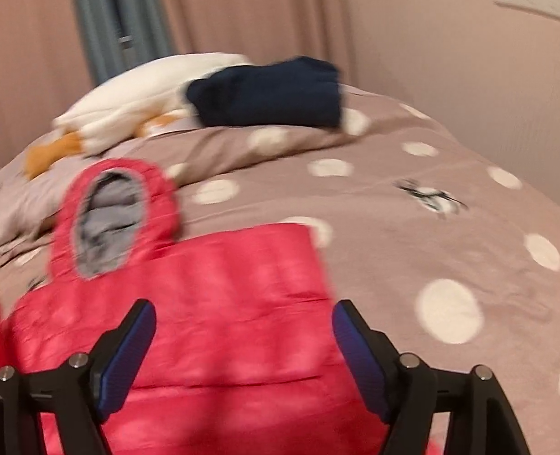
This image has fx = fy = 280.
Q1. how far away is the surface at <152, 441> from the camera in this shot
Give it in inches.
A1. 5.0 in

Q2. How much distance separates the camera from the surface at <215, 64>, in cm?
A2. 63.1 cm

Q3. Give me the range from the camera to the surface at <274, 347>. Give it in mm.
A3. 186 mm

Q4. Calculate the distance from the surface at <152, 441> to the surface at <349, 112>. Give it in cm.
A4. 57.9 cm

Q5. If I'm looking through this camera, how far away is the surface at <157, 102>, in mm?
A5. 538 mm

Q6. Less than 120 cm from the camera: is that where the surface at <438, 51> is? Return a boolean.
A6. true

